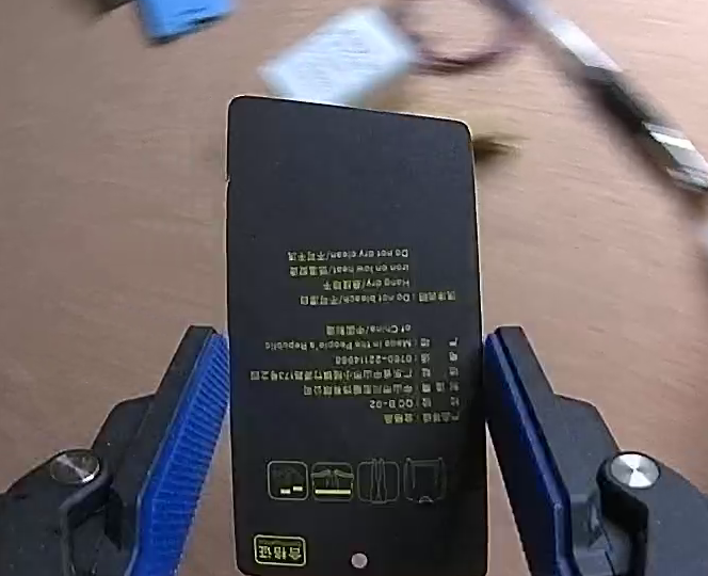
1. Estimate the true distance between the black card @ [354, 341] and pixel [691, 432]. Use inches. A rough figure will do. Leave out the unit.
6
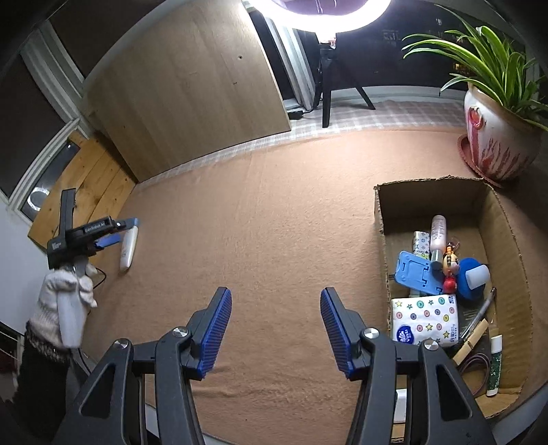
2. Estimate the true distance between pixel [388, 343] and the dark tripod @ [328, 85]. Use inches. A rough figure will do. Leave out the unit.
18
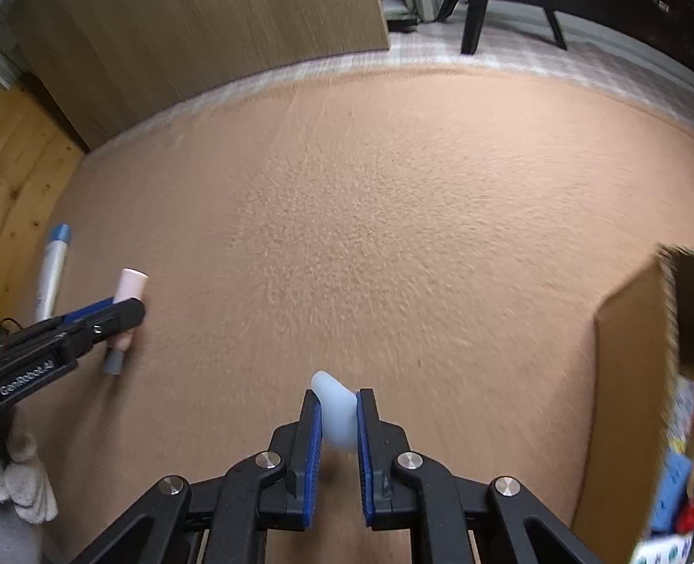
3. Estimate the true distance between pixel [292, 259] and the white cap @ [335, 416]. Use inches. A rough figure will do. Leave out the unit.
4
